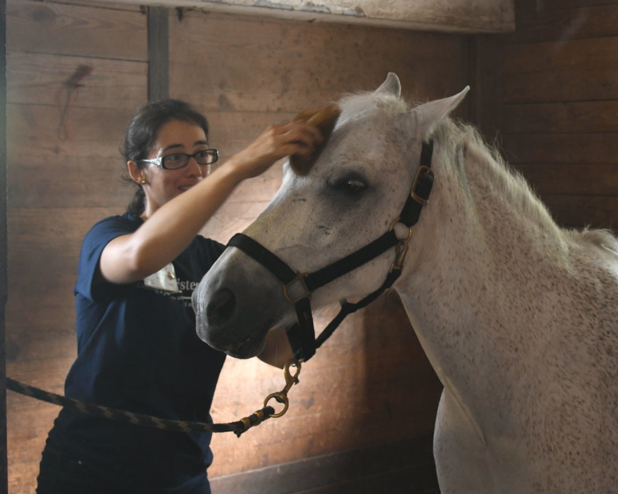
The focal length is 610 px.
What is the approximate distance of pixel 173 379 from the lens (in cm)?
136

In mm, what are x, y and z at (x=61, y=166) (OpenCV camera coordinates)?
(-812, -266, 2018)

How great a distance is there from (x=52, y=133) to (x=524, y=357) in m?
1.62

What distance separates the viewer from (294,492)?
2584 mm

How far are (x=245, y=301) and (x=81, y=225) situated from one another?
124 cm

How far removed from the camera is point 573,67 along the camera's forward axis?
8.39ft

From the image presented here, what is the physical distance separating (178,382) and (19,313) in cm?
90

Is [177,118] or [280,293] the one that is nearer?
[280,293]

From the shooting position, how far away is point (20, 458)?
203cm

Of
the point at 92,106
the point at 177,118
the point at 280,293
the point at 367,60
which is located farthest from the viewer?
the point at 367,60

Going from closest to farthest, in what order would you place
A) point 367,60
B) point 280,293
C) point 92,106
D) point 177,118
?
point 280,293 → point 177,118 → point 92,106 → point 367,60

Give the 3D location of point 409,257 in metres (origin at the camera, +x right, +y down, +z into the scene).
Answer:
(0.18, 0.02, 1.10)

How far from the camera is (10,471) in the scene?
2.02 metres

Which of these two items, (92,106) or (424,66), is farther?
(424,66)

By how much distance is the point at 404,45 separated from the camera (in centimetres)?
268

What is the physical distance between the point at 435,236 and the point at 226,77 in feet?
4.75

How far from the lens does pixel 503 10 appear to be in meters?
2.63

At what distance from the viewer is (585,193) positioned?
2566mm

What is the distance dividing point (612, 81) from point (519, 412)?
189 centimetres

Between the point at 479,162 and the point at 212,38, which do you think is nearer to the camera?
the point at 479,162

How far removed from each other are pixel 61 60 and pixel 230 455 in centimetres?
157

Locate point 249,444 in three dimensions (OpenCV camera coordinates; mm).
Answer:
(-238, 793, 2461)

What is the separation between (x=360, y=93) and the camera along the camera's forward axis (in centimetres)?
131
